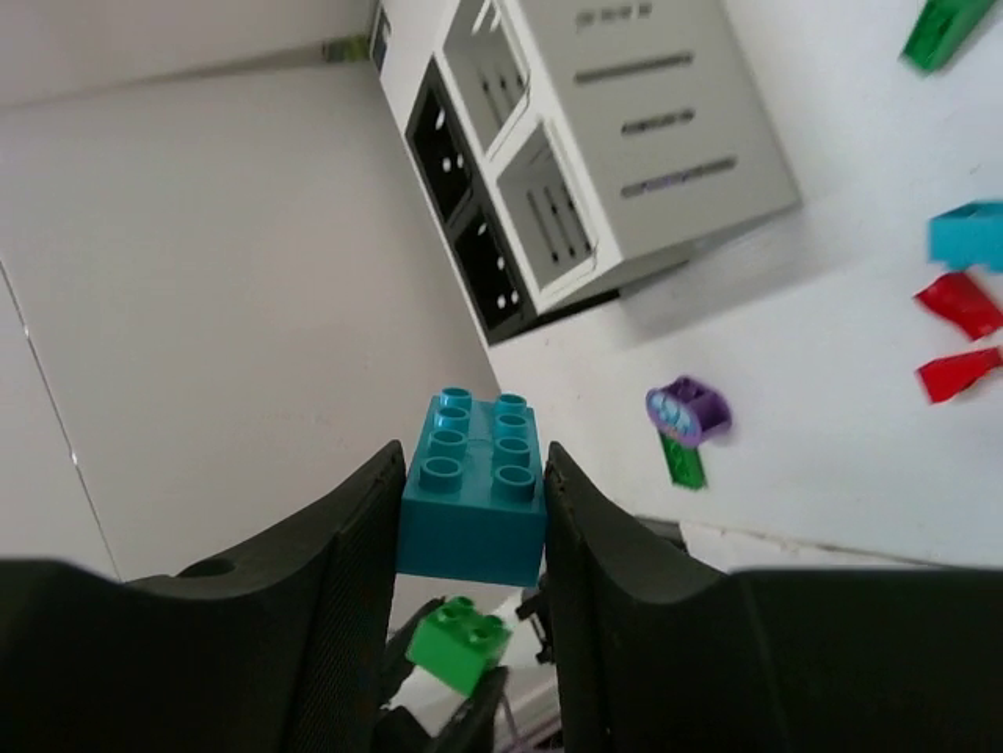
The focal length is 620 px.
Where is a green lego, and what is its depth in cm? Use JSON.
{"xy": [458, 643], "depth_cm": 25.1}
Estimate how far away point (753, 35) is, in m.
0.335
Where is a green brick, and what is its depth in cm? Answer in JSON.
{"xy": [684, 461], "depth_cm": 52.9}
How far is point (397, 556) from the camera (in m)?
0.125
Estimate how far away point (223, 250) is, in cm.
85.6
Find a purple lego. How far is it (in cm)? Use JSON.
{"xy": [687, 411], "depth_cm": 46.1}
